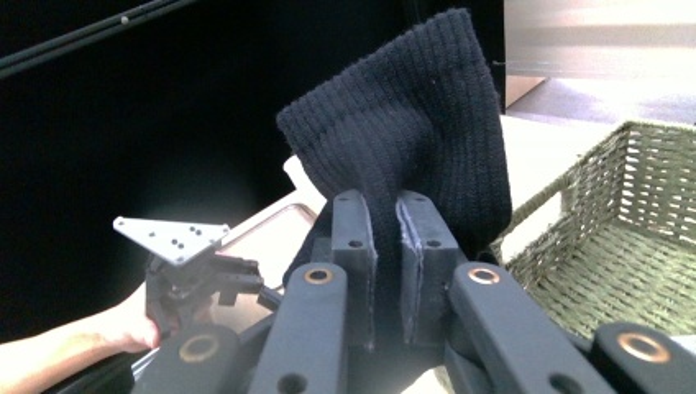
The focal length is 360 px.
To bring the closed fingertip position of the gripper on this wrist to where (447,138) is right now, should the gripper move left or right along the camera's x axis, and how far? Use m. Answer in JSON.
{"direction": "right", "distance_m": 0.023}

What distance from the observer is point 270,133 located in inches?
54.59

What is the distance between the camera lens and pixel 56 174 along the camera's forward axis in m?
1.109

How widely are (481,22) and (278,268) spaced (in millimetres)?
1192

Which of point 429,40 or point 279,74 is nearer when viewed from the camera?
point 429,40

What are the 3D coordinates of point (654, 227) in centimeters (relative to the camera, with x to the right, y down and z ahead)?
(29.5, 3.1, 34.0)

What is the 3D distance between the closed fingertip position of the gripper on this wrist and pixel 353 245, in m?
0.032

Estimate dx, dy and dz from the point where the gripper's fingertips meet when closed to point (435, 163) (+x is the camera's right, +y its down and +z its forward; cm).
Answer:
(2.0, -1.7, 0.6)

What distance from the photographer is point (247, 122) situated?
4.358ft

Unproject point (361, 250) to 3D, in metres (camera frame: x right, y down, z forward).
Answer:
(0.003, 0.012, 0.078)

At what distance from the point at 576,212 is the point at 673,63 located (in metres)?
1.293

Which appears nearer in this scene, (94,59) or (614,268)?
(614,268)

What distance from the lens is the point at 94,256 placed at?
1253 millimetres

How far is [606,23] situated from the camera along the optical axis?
1.259 m

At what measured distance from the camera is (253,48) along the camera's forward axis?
124.4 cm

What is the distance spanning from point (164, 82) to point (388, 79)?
1258mm

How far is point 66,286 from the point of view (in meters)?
1.247

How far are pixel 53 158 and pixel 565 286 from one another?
1.359m

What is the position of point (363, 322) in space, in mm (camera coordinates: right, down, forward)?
(4, 29, 81)

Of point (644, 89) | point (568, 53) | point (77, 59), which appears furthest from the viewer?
point (644, 89)

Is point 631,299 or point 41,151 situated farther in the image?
point 41,151

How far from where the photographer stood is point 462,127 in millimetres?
107

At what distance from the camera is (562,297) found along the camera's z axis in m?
0.321

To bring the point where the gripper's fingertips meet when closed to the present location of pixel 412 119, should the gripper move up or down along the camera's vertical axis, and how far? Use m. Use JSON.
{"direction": "up", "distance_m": 0.030}

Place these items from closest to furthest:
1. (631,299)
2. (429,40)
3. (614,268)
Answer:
1. (429,40)
2. (631,299)
3. (614,268)

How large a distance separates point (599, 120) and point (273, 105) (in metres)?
1.419

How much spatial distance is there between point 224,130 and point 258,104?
159 mm
